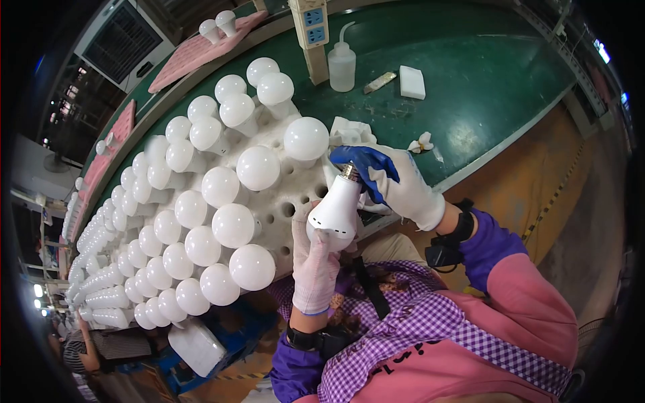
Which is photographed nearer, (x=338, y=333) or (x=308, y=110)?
(x=338, y=333)

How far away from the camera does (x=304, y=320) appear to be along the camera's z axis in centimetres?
26.2

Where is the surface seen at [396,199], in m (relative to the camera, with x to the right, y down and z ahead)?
(0.078, 0.001, 0.225)

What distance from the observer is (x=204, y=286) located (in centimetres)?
24.2

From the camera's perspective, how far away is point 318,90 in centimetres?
46.9

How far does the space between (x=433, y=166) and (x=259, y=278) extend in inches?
15.80

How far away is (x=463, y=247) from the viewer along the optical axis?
0.263 metres

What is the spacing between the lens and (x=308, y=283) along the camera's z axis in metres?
0.240

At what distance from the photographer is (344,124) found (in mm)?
434

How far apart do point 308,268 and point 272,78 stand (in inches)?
12.19

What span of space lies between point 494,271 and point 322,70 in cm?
52.4

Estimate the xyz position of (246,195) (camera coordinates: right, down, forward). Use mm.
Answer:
(-148, -5, 361)

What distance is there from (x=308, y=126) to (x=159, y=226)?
30.6cm

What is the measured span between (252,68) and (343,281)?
1.548 ft

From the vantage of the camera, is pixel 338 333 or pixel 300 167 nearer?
pixel 338 333

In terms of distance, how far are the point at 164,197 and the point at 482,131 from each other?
0.817 m

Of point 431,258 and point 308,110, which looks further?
point 308,110

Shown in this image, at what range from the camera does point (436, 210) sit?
0.760 ft

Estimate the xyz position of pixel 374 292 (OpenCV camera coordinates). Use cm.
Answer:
(8.6, 17.0, 33.9)

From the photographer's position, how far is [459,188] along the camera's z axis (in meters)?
1.202

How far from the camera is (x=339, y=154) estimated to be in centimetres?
25.5
